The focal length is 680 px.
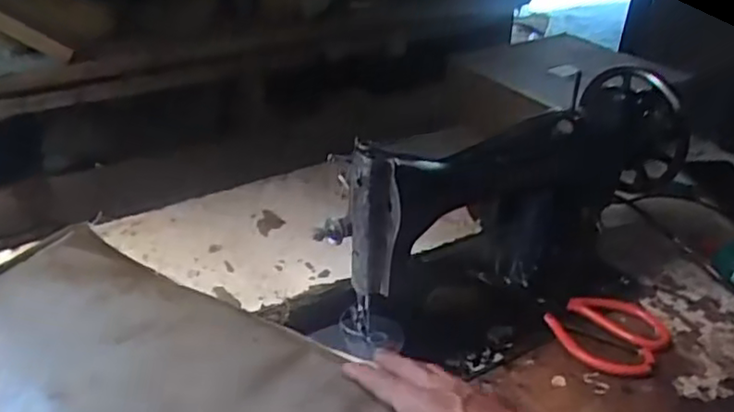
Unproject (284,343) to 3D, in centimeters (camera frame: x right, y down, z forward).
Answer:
(-7.2, 12.0, 59.9)

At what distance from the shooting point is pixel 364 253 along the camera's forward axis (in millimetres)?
595

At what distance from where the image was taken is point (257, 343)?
1.937 ft

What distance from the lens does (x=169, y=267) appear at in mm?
726

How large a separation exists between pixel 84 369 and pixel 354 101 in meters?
0.686

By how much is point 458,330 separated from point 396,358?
110 millimetres

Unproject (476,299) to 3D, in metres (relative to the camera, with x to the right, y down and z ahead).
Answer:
(0.114, 0.097, 0.710)

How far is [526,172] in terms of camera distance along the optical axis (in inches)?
25.08

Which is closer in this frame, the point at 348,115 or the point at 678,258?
the point at 678,258

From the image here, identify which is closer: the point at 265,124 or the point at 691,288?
the point at 691,288

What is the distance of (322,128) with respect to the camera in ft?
3.606

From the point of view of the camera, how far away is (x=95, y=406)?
0.527 metres

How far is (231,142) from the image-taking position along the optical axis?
994 mm

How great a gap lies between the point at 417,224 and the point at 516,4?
3.051ft

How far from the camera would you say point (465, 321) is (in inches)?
26.60

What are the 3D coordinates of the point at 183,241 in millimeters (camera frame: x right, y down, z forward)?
(-206, 40, 766)

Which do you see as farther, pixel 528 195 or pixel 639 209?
pixel 639 209

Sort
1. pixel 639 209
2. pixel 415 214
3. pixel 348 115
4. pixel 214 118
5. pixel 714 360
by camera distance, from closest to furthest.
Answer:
pixel 415 214 < pixel 714 360 < pixel 639 209 < pixel 214 118 < pixel 348 115

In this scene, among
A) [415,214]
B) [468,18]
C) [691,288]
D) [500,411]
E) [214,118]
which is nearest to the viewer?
[500,411]

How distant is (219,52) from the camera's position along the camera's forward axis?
35.64 inches

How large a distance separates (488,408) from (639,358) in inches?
8.10

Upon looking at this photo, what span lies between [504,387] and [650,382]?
0.418 ft

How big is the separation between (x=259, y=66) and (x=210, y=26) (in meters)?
0.094
